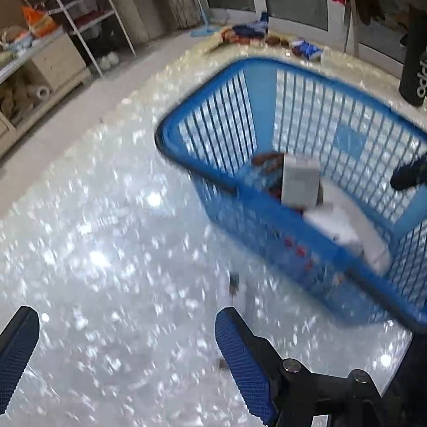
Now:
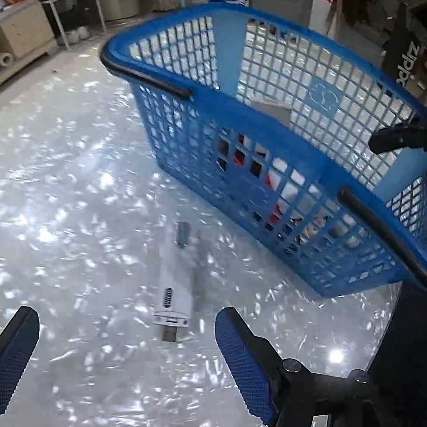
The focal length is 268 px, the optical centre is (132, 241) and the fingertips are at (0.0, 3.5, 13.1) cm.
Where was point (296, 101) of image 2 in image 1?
[326, 145]
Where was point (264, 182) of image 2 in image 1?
[296, 251]
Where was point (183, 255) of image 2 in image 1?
[235, 301]
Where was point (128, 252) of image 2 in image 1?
[189, 299]
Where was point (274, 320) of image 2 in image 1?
[308, 348]
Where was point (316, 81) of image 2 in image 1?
[341, 126]
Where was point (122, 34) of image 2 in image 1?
[170, 115]
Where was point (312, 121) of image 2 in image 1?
[341, 162]
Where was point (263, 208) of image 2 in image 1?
[297, 264]
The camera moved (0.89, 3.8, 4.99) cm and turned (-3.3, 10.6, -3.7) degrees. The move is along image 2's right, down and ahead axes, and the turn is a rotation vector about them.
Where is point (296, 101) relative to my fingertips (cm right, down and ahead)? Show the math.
Same point in image 1: (326, 145)
Lens distortion: too large to triangulate
Depth by eye ≈ 21.6 cm
Right of the camera ≈ 17.4 cm
Down from the camera ≈ -14.8 cm
Offset = (right, down, depth) - fingertips = (17.4, -14.8, 21.6) - (0.0, 3.5, 13.1) = (17.4, -18.3, 8.5) cm
Is that point where the fingertips would close? no
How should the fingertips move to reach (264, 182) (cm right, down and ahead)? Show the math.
Same point in image 1: (296, 251)
Lens distortion: too large to triangulate
Depth by eye ≈ 14.2 cm
Right of the camera ≈ 7.9 cm
Down from the camera ≈ -3.5 cm
Offset = (right, down, depth) - fingertips = (7.9, -3.5, 14.2) - (0.0, 3.5, 13.1) = (7.9, -7.0, 1.1) cm
Is that point where the fingertips would close? no
